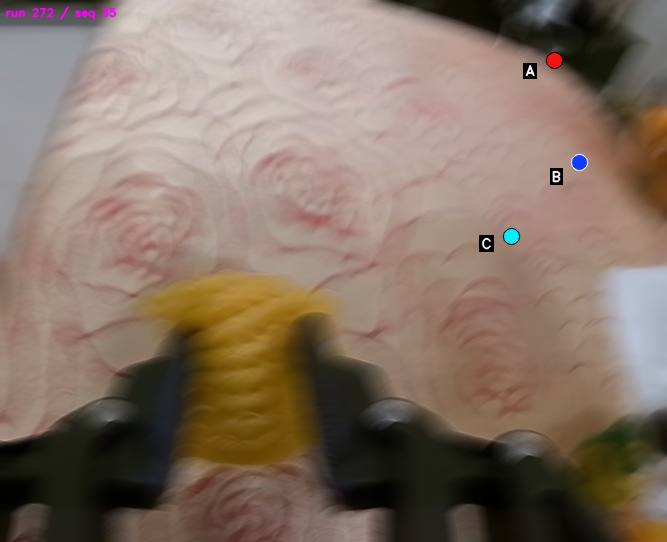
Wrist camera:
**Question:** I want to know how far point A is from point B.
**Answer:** 48.3 in.

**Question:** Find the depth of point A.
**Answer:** 52.3 in.

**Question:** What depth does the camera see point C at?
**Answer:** 11.6 in.

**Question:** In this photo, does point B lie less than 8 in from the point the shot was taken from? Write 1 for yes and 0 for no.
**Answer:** 0

